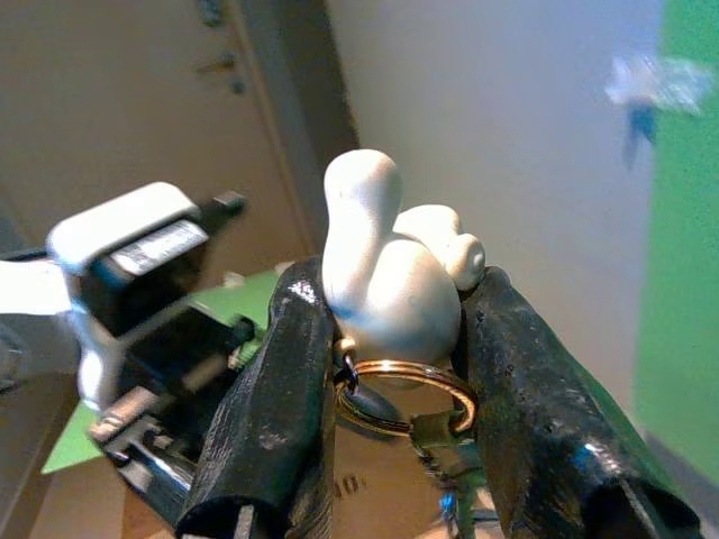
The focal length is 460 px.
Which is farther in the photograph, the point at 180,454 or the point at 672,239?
the point at 672,239

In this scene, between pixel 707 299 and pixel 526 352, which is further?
pixel 707 299

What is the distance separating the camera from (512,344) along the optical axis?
6.9 cm

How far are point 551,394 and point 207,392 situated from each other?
0.577 ft

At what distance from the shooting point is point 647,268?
12.18 inches

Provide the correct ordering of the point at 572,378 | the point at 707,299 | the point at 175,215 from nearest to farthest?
the point at 572,378 → the point at 175,215 → the point at 707,299

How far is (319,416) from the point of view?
0.06 meters

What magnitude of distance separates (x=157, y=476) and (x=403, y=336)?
0.485ft

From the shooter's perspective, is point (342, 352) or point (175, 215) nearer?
point (342, 352)

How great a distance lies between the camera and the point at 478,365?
0.08 metres

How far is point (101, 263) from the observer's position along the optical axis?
150mm

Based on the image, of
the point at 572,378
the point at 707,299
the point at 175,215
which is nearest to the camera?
the point at 572,378

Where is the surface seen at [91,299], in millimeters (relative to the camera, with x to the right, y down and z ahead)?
(-96, 13, 163)

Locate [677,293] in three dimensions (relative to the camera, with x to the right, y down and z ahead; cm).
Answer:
(20.7, 2.0, 29.0)

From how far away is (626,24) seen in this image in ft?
0.88

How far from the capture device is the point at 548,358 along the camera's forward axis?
0.07 meters

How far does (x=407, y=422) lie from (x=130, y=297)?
119 mm

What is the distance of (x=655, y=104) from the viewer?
0.26 meters

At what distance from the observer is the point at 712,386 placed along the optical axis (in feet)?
0.94

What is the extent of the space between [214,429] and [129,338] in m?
0.15

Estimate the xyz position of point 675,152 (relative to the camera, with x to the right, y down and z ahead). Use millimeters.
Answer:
(184, -64, 260)

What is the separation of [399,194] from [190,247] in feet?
0.36
